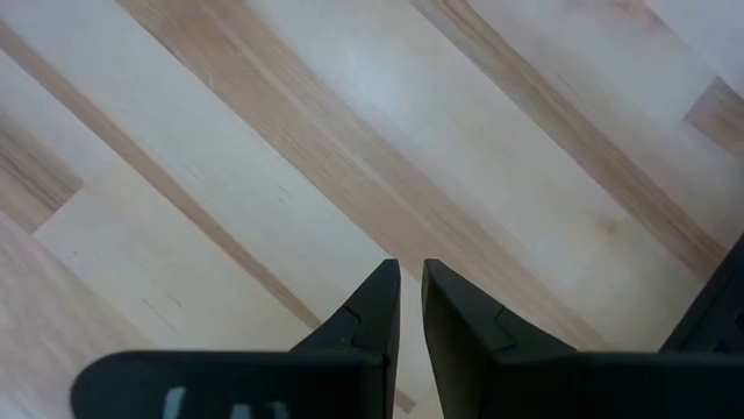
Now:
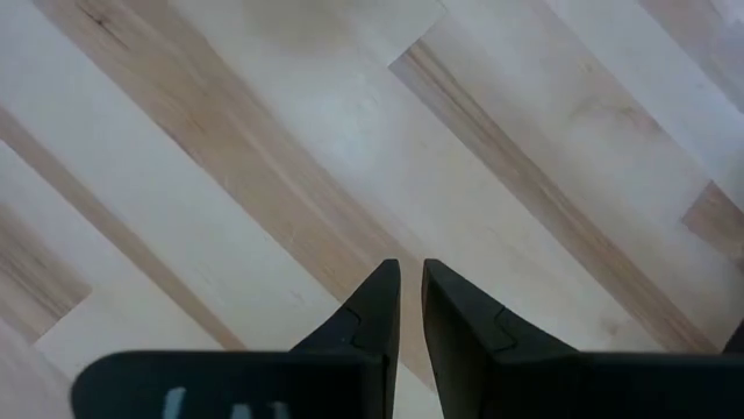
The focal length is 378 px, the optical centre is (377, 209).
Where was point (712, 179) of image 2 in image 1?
[718, 76]
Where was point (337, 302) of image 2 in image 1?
[324, 196]
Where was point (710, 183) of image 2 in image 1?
[717, 79]
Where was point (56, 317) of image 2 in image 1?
[52, 209]
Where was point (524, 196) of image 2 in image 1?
[515, 92]
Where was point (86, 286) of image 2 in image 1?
[78, 181]
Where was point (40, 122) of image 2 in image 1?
[24, 22]
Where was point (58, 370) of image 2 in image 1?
[56, 259]
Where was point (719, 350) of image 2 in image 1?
[724, 250]
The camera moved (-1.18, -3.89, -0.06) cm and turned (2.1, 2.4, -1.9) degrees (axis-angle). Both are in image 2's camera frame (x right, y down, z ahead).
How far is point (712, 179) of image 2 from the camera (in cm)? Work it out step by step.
In image 1: (718, 76)
Lens distortion: small
With the camera's turn undone = (718, 76) rotated by (-2.1, -2.4, 1.9) degrees = (690, 106)
Parallax in y = 106 - 179 = -73 px
Pixels from centre = 106 - 209 = -103 px
Depth = (focal length × move down - pixels from centre × move ahead) / parallax = (378 × (-3.89) - (-103) × (-0.06)) / (-73) = (-1470.42 - 6.18) / (-73) = -1476.6 / (-73) = 20.2 cm
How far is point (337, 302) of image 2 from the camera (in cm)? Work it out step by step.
In image 1: (324, 196)
Lens distortion: small
With the camera's turn undone = (324, 196) rotated by (-2.1, -2.4, 1.9) degrees = (308, 208)
Parallax in y = 208 - 302 = -94 px
Pixels from centre = 208 - 209 = -1 px
Depth = (focal length × move down - pixels from centre × move ahead) / parallax = (378 × (-3.89) - (-1) × (-0.06)) / (-94) = (-1470.42 - 0.06) / (-94) = -1470.48 / (-94) = 15.6 cm
